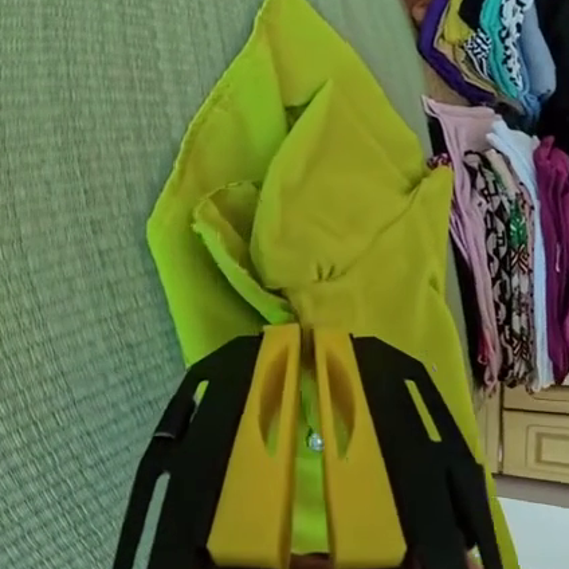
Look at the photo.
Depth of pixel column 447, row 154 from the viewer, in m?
Its depth is about 0.470 m.
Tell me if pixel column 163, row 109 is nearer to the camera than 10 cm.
no
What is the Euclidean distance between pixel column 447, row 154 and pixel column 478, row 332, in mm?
My estimate is 260 mm.
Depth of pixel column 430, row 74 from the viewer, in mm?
About 533 mm.
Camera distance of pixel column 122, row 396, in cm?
It's 15.2 cm away.
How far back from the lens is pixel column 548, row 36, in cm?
Close to 68.2 cm.
